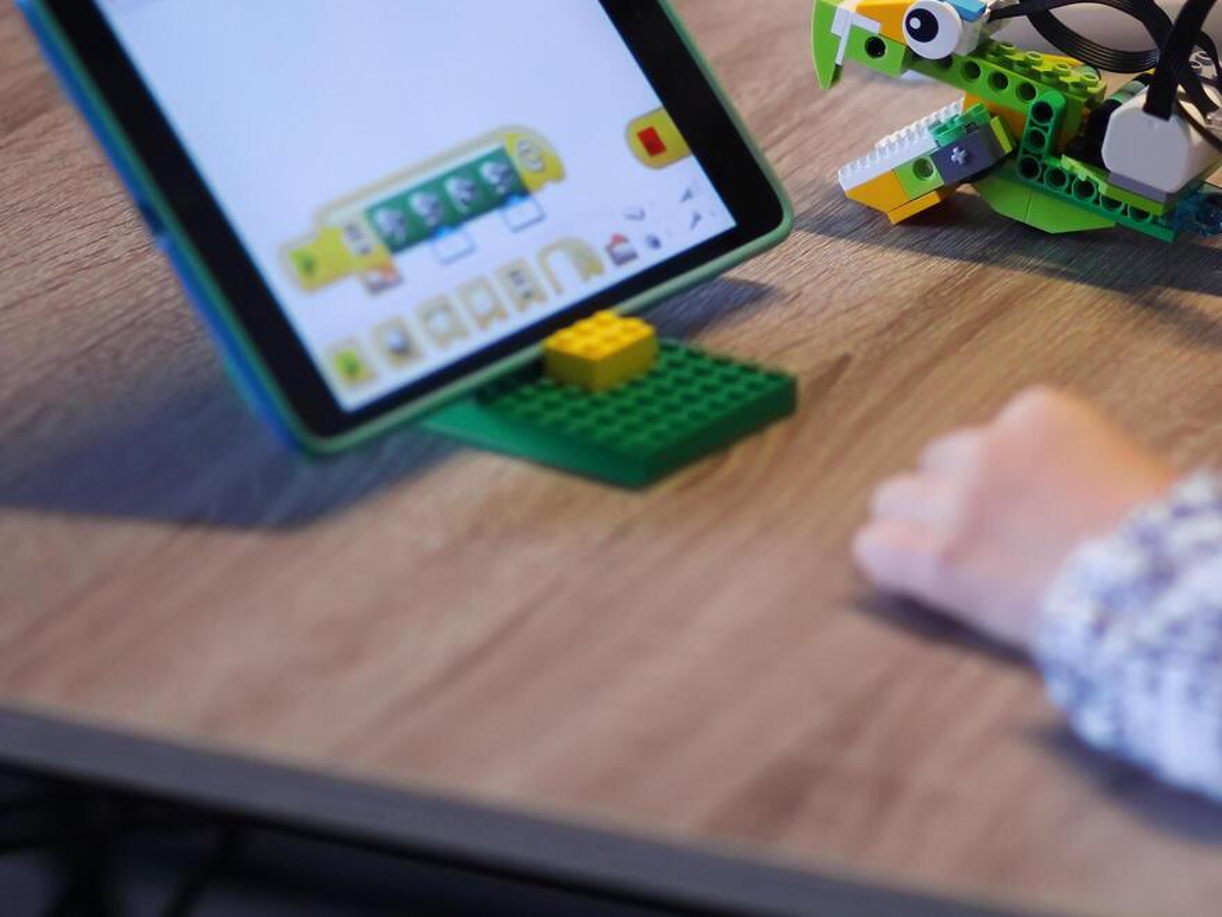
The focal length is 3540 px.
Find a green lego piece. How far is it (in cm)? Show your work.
Position in the image: (621, 413)
Endpoints: (425, 425), (793, 402)
Apparent size = √((793 − 425)² + (425 − 402)²) = 369 px
Physical size ≈ 8.8 cm
Depth = focal length × physical size / apparent size = 3540 × 8.8 / 369 = 84.4 cm
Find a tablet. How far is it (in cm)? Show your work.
Position in the image: (403, 109)
Endpoints: (22, 4), (789, 220)
Apparent size = √((789 − 22)² + (220 − 4)²) = 797 px
Physical size ≈ 19.2 cm
Depth = focal length × physical size / apparent size = 3540 × 19.2 / 797 = 85.3 cm
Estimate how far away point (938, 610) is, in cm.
78.8
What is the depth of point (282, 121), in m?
0.834
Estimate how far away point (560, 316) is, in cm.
86.4
